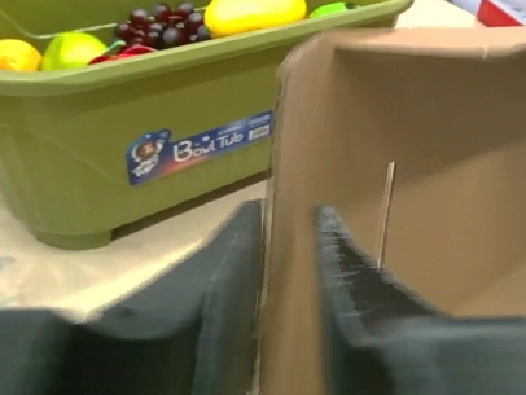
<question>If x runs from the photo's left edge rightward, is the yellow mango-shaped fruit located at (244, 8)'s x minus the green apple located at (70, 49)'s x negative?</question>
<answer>no</answer>
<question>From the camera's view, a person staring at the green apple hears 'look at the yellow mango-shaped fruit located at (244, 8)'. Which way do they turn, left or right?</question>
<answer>right</answer>
